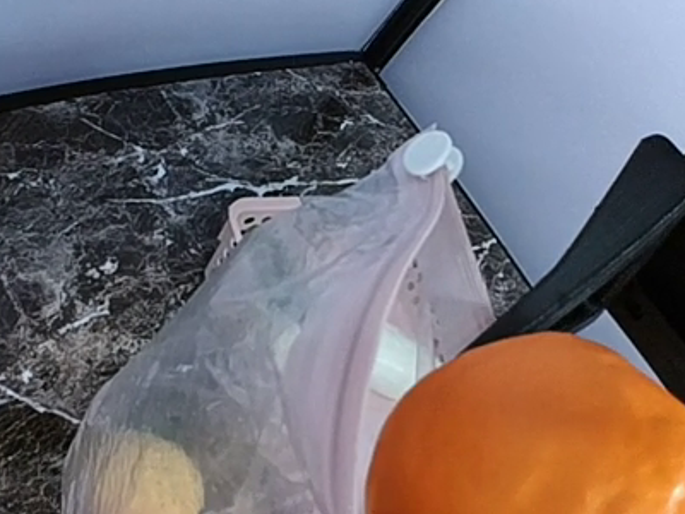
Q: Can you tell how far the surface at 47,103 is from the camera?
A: It's about 46.1cm away.
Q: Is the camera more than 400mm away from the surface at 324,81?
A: Yep.
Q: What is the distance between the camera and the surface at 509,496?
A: Looks like 7.8cm.
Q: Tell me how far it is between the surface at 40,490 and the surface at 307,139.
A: It's about 43.4cm.
